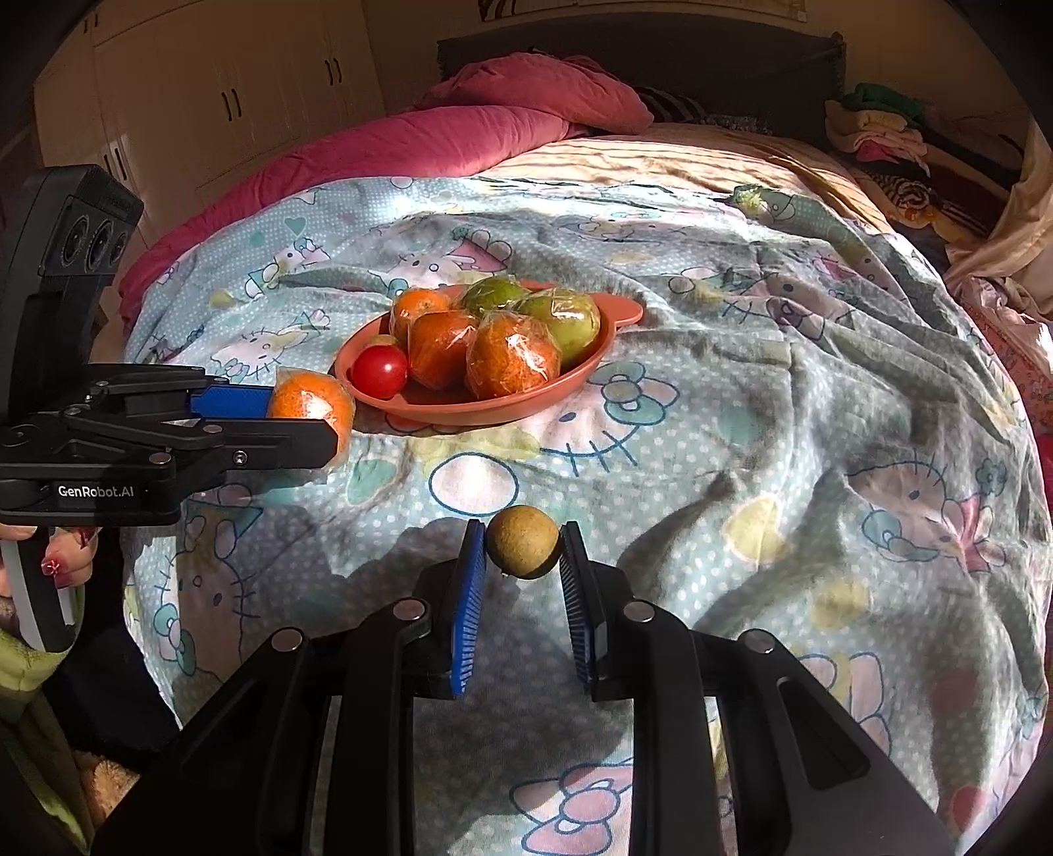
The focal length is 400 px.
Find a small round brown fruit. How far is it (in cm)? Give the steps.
Location: (522, 540)
Endpoints: (522, 505), (522, 579)
Size in pixels = 579 - 505 = 74 px
Physical size ≈ 2.2 cm
Depth = focal length × physical size / size in pixels = 400 × 2.2 / 74 = 11.9 cm
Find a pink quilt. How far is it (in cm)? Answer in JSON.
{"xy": [460, 125], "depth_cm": 57.1}
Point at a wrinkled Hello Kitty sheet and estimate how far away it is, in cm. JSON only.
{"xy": [822, 394], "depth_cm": 14.6}
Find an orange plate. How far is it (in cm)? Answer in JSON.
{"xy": [580, 375], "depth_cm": 16.1}
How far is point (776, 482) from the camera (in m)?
0.133
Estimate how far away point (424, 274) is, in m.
0.289
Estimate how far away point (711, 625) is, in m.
0.111
